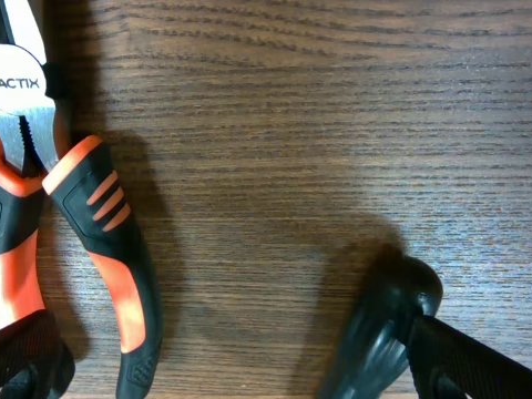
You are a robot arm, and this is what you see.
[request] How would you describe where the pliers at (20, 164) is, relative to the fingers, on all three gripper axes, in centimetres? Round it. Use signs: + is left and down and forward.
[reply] (5, -4, 1)
